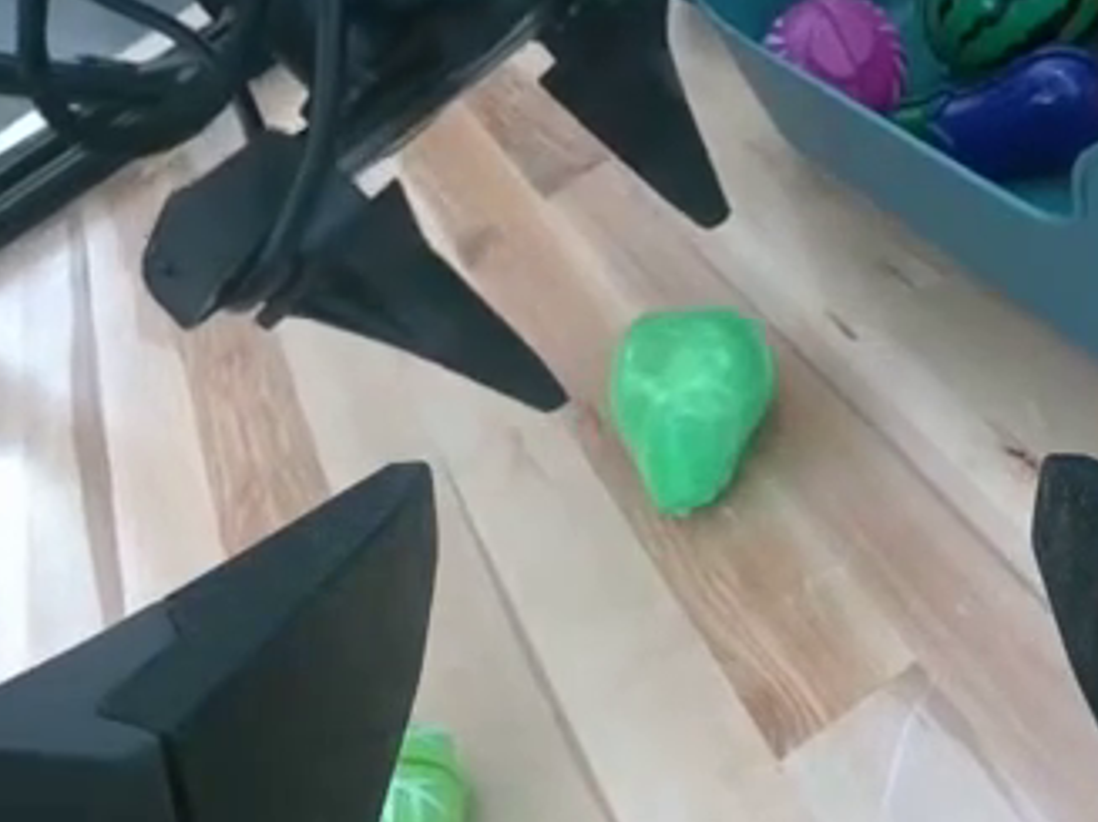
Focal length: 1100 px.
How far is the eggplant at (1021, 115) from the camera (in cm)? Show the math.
Physical size ≈ 3.7 cm
Edges: (1001, 71), (1048, 175)
Apparent size = √((1048 - 1001)² + (175 - 71)²) = 114 px
Depth = focal length × physical size / apparent size = 1100 × 3.7 / 114 = 35.7 cm
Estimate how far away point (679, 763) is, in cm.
28.3
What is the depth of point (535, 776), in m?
0.297
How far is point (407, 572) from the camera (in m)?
0.095
